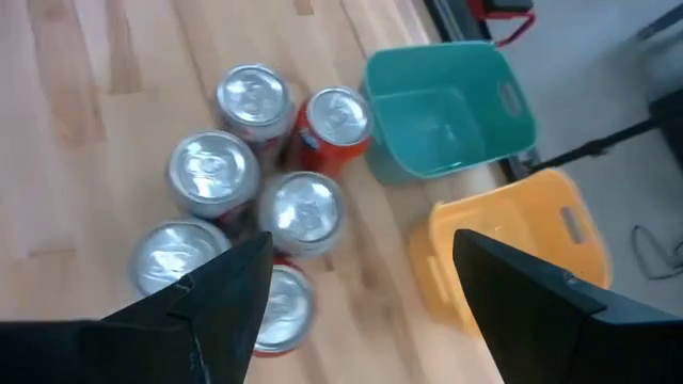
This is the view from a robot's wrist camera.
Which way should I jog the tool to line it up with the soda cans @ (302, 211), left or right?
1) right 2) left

2) left

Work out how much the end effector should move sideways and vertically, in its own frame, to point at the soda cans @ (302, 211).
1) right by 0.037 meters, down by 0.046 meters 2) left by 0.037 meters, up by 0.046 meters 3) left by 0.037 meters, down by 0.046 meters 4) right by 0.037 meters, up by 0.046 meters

3) left by 0.037 meters, down by 0.046 meters

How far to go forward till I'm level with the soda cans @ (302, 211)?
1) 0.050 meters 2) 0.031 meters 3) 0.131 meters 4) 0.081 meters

3) 0.131 meters

